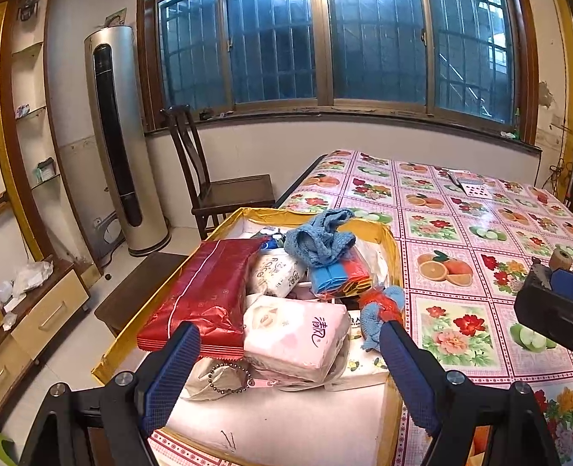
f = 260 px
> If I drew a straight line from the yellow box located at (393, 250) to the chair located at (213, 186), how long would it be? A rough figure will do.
5ft.
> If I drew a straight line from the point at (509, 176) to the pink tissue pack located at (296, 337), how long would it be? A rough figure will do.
6ft.
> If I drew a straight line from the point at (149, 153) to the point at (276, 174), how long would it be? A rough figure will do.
4ft.
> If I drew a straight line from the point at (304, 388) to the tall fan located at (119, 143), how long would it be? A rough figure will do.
6ft.
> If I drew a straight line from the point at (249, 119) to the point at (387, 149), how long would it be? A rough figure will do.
3ft.
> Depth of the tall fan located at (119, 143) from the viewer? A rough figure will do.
5ft.
